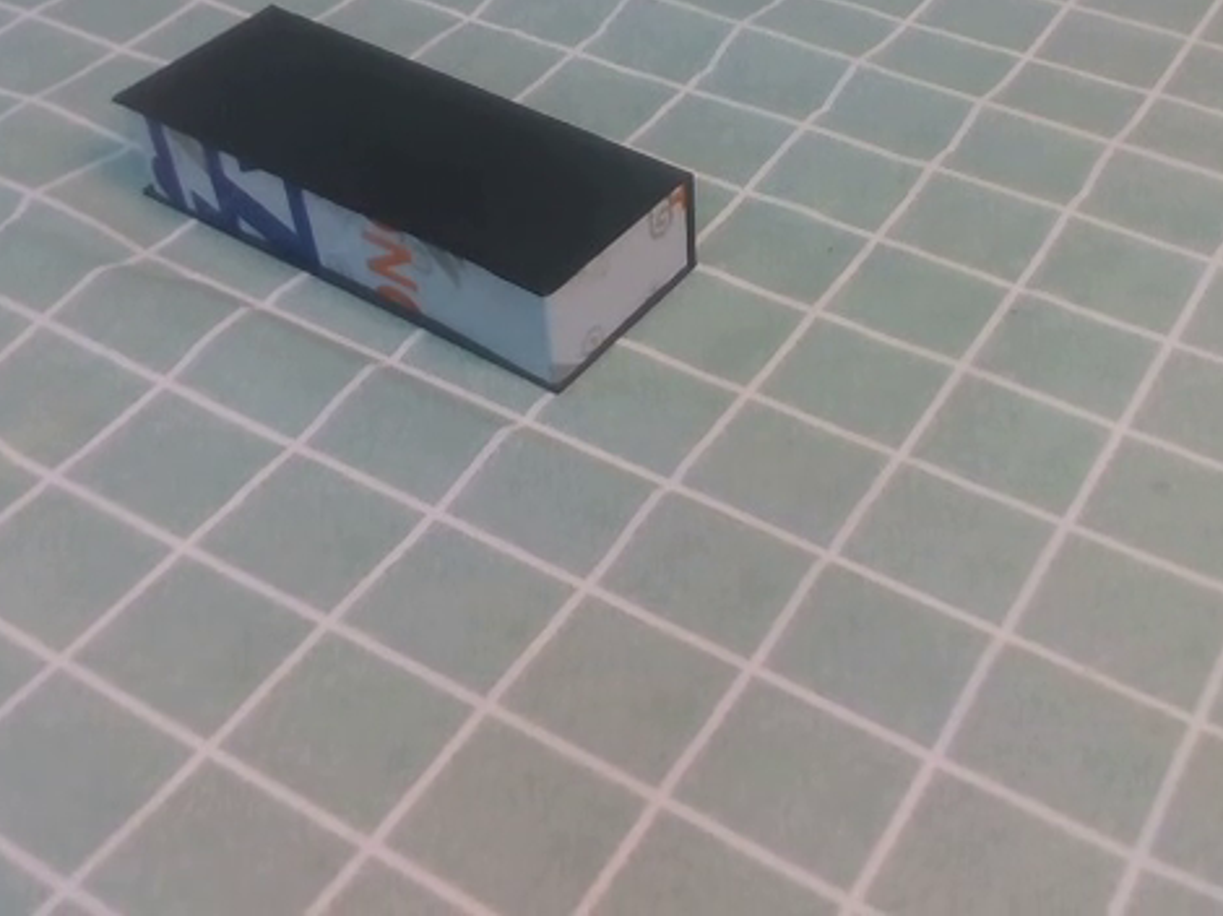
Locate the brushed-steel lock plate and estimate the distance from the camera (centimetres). This photo doesn't show any brushed-steel lock plate.
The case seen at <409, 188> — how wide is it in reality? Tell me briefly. Around 7.6cm, I'd say.
